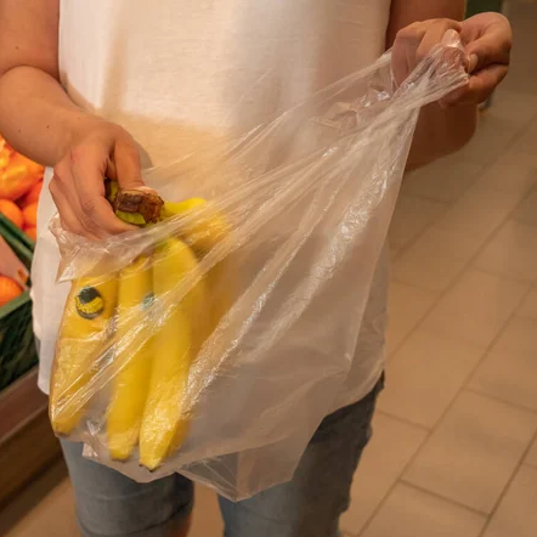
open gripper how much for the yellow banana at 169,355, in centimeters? approx. 3.2 cm
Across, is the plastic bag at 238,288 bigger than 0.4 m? no
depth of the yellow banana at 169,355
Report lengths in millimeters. approx. 976 mm
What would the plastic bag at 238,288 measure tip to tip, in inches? approx. 17.2 in
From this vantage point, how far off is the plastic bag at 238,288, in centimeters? approx. 100.0 cm
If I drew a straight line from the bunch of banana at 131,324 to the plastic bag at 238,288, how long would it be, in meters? approx. 0.092 m
